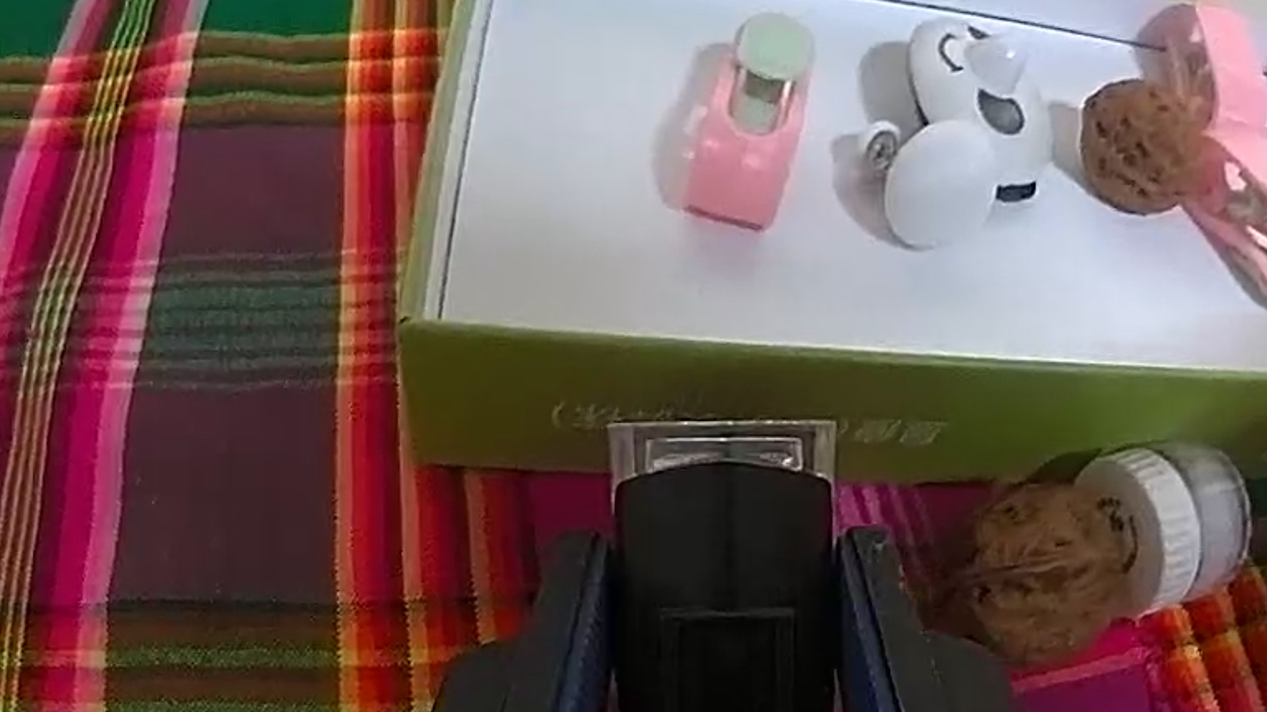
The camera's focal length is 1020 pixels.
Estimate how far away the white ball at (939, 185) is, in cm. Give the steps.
Real size ≈ 2.5 cm
Opposite edges: (930, 122), (948, 245)
Size in pixels = √((948 - 930)² + (245 - 122)²) = 124 px
Depth = focal length · real size / size in pixels = 1020 · 2.5 / 124 = 20.6 cm
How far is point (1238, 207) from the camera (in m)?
0.215
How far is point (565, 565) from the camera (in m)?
0.110
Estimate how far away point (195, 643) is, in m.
0.129
